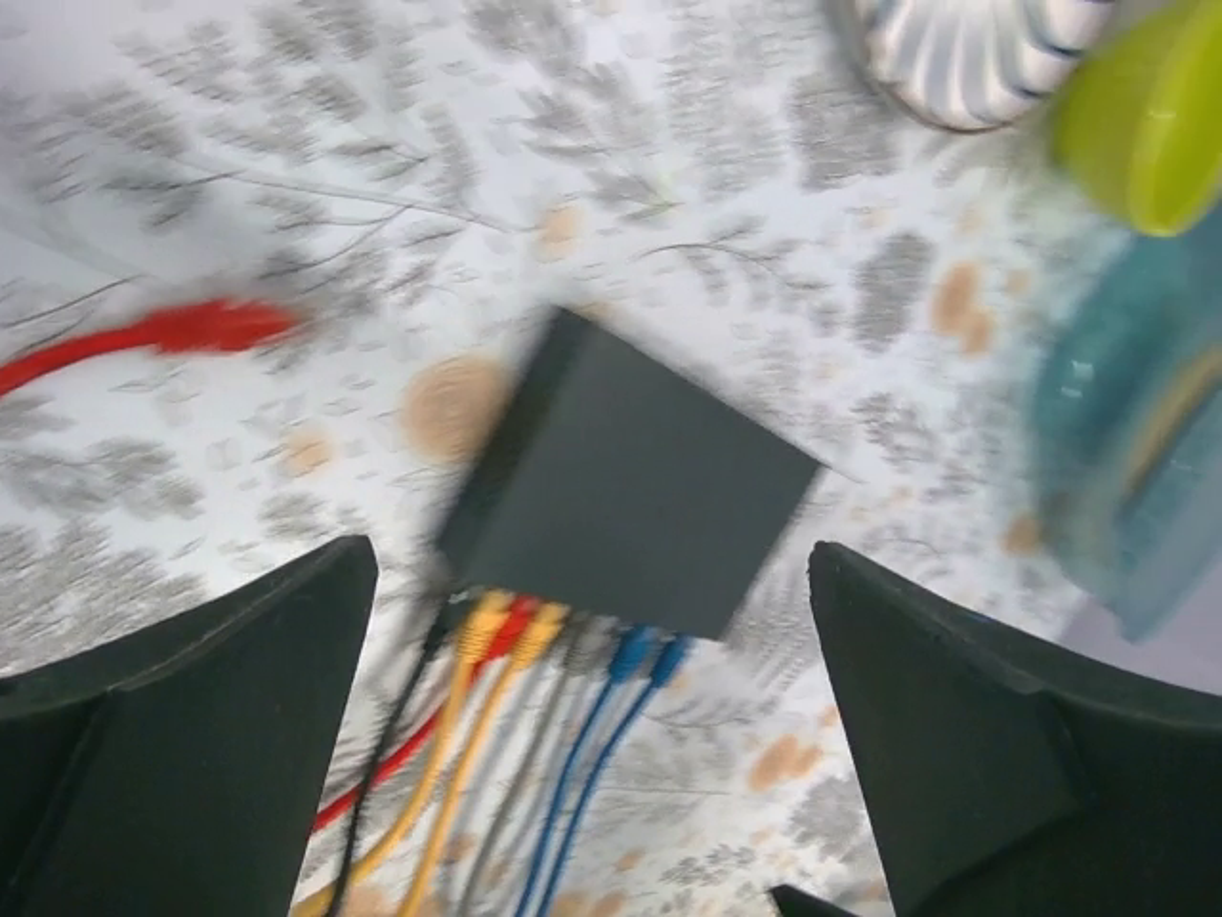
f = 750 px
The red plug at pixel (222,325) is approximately 1.3 cm in width.
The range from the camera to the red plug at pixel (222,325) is 19.3 cm.
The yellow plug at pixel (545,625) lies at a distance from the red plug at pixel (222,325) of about 16.4 cm.
